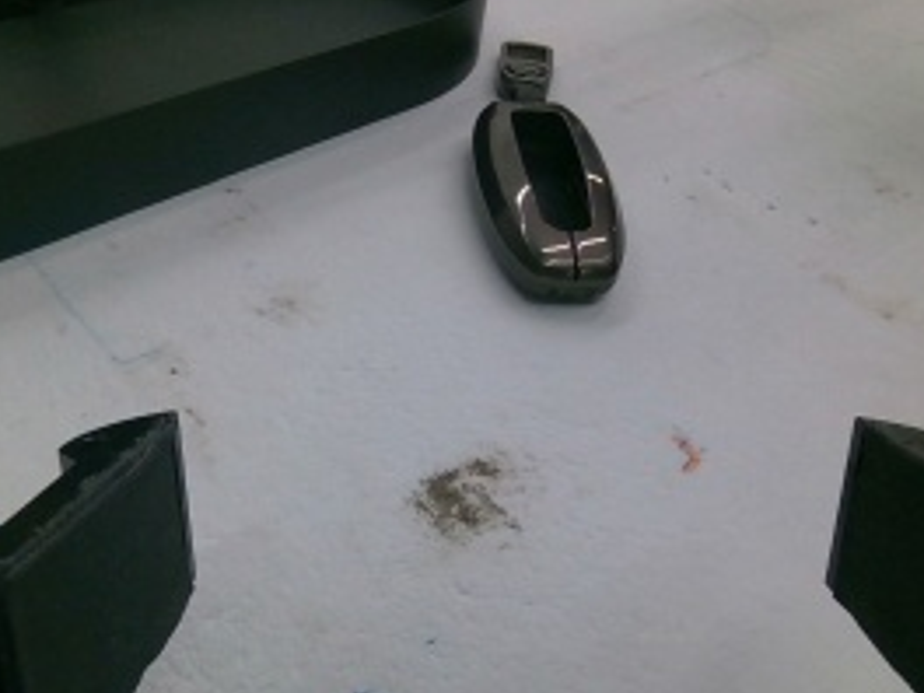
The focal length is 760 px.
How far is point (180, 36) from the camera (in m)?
0.293
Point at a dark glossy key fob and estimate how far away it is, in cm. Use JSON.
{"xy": [554, 225], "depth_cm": 21.3}
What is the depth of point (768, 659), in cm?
15.0
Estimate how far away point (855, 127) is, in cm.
30.2
